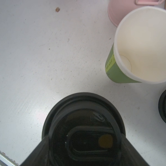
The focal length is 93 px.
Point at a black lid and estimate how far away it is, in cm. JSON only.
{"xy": [83, 109], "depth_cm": 8.2}
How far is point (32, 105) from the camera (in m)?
0.212
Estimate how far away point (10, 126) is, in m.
0.207
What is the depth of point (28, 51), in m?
0.223
